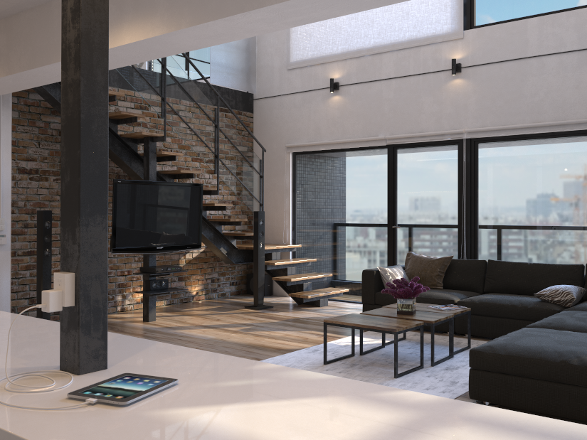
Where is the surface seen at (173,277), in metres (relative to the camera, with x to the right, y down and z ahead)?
(-1.55, 0.74, 8.14)

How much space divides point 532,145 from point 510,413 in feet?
19.4

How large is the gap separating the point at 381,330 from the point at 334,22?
16.9 ft

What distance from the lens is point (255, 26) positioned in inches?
138

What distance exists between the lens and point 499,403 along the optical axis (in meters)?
3.79

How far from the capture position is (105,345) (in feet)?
6.24

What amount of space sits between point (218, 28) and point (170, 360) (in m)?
2.17

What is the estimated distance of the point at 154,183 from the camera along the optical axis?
666cm

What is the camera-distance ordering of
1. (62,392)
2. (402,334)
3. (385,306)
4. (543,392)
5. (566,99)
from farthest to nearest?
(566,99), (402,334), (385,306), (543,392), (62,392)

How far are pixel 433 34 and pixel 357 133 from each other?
5.07 feet

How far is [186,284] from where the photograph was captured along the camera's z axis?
8315 mm

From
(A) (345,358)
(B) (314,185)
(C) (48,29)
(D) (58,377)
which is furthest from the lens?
(B) (314,185)

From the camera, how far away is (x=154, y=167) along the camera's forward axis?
6866 mm

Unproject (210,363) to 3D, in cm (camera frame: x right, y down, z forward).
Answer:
(-26, 45, 198)

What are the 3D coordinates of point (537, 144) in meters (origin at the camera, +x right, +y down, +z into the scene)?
(2.66, -0.82, 6.84)

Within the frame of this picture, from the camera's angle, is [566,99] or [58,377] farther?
[566,99]

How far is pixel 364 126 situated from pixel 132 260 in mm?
3360

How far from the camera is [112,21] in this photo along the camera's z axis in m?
3.97

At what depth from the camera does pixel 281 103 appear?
8.98 meters

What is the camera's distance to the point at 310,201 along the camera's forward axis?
8.75 meters

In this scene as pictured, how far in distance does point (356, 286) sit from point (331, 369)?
361cm

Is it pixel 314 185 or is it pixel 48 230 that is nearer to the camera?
pixel 48 230

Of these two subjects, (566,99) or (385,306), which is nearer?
(385,306)
